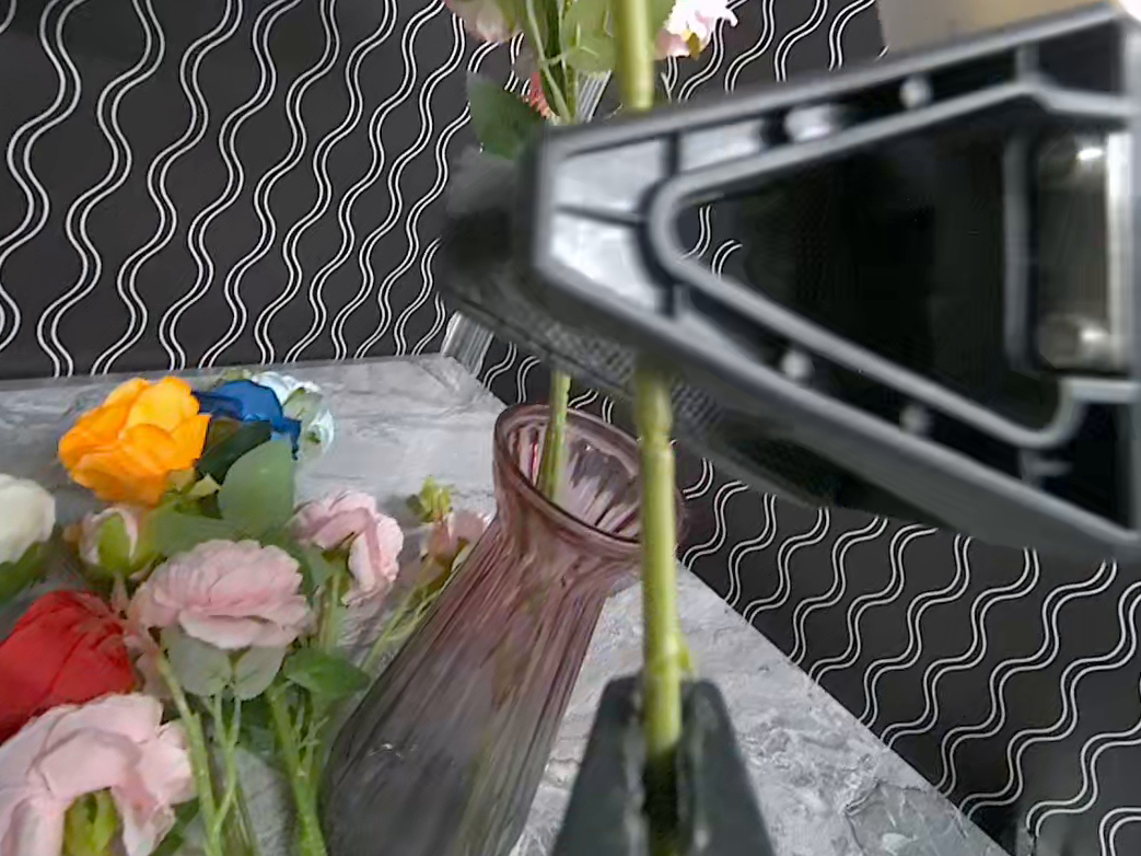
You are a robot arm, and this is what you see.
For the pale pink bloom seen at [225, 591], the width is 0.045 m.
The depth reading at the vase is 0.326 m.
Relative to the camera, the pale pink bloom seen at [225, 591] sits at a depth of 0.326 m.
